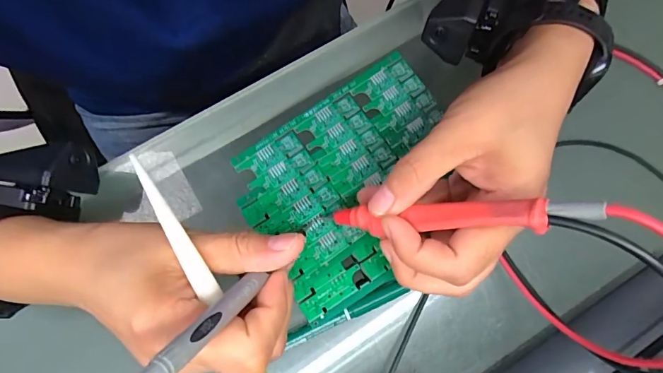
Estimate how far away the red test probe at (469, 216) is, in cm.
20.0
